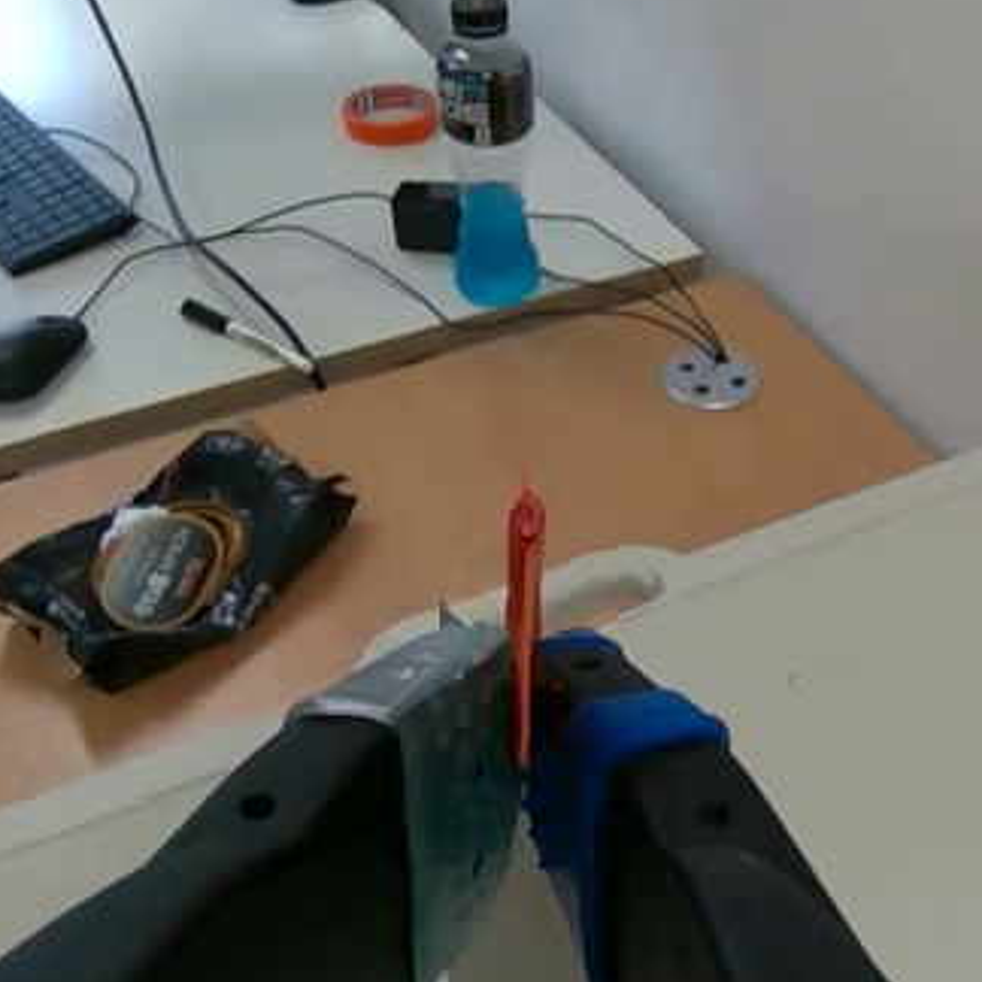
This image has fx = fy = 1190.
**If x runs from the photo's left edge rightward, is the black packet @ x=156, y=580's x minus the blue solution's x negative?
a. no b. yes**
b. yes

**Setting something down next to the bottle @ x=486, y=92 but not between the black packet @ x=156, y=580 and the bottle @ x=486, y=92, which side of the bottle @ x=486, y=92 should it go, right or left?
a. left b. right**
b. right

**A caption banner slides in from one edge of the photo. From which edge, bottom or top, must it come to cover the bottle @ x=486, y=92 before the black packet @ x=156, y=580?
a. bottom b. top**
b. top

